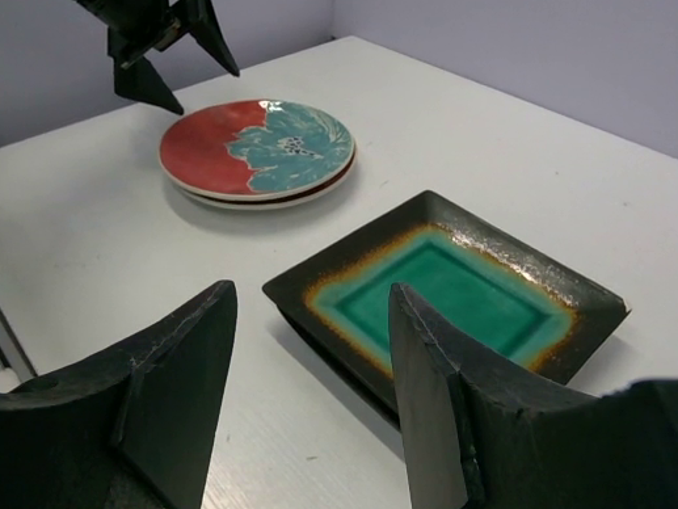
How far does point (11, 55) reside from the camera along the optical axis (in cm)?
62.2

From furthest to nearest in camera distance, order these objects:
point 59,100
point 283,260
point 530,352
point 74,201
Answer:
1. point 59,100
2. point 74,201
3. point 283,260
4. point 530,352

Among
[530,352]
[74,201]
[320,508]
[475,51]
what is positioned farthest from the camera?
[475,51]

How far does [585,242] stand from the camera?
19.99 inches

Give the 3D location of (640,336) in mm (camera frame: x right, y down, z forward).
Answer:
(244, 66, 421)

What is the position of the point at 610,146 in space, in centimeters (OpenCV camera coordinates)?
(34.5, -13.8, 65.0)

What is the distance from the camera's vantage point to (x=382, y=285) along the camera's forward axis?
428 millimetres

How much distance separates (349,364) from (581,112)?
0.544m

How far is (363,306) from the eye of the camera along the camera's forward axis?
411mm

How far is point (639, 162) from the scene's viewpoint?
2.046 ft

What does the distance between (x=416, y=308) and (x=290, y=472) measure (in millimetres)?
252

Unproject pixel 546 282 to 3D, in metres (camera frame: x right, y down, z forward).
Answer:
(0.169, 0.023, 0.422)

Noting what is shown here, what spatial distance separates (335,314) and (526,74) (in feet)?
1.728

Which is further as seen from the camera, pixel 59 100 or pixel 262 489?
pixel 59 100

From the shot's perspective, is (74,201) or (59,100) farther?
(59,100)

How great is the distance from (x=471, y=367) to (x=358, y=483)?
0.893ft

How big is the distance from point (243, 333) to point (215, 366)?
0.956ft

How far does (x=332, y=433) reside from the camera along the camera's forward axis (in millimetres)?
352

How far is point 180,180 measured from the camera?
505 millimetres

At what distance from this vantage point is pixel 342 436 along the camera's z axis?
1.152 ft

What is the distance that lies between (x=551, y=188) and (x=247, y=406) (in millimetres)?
409

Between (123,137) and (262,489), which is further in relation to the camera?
(123,137)

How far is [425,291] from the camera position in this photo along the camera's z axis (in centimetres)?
42.4
